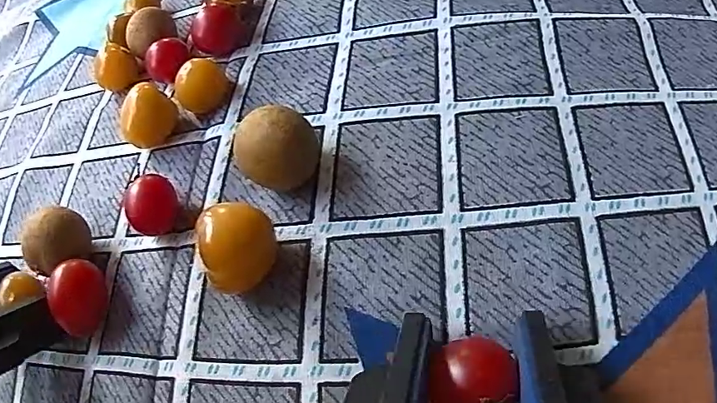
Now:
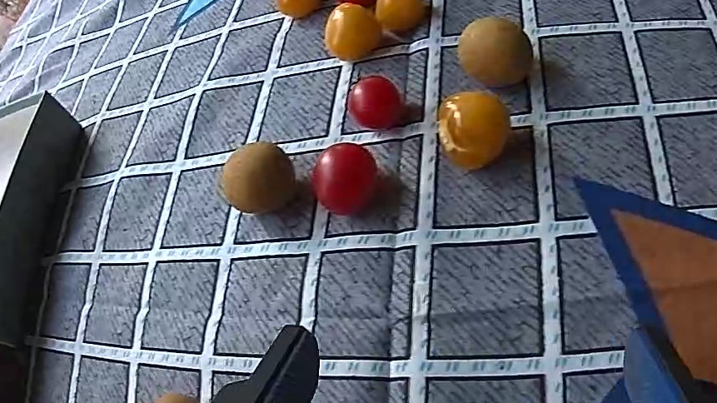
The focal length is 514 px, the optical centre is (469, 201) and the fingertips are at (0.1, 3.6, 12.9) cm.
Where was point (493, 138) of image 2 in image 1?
[246, 263]
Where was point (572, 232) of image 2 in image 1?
[337, 379]
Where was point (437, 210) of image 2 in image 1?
[199, 338]
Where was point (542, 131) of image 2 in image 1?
[321, 246]
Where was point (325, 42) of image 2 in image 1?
[121, 126]
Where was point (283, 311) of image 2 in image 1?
out of view
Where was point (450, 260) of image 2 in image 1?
[206, 398]
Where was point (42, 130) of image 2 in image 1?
out of view
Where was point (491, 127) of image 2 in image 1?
[243, 250]
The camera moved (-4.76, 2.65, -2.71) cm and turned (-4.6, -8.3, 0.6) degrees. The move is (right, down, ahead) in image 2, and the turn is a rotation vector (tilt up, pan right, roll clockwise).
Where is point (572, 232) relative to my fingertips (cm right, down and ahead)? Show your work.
Same point in image 1: (337, 379)
Lens distortion: significant, but it mostly cancels in the depth
Without the rotation = (337, 379) rotated by (4.6, 8.3, -0.6) degrees = (418, 331)
Parallax in x = 418 - 572 = -154 px
Pixels from centre = 418 - 469 = -51 px
Depth = (focal length × move right - pixels from centre × move ahead) / parallax = (514 × (-4.76) - (-51) × (-2.71)) / (-154) = (-2446.64 - 138.21) / (-154) = -2584.85 / (-154) = 16.8 cm
Right of the camera = (x - centre x) × depth / focal length = (572 - 469) × 16.8 / 514 = 3.4 cm
Down from the camera = (y - centre y) × depth / focal length = (232 - 201) × 16.8 / 514 = 1.0 cm
Offset = (right, down, depth) - fingertips = (3.4, 1.0, 16.8) - (0.1, 3.6, 12.9) = (3.3, -2.6, 3.9) cm
Would the fingertips close on that exact spot? no
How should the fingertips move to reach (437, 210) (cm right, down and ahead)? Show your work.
Same point in image 1: (199, 338)
Lens distortion: too large to triangulate
Depth by eye ≈ 17.0 cm
Right of the camera = (x - centre x) × depth / focal length = (437 - 469) × 17.0 / 514 = -1.1 cm
Down from the camera = (y - centre y) × depth / focal length = (210 - 201) × 17.0 / 514 = 0.3 cm
Offset = (right, down, depth) - fingertips = (-1.1, 0.3, 17.0) - (0.1, 3.6, 12.9) = (-1.2, -3.3, 4.1) cm
Would the fingertips close on that exact spot? no
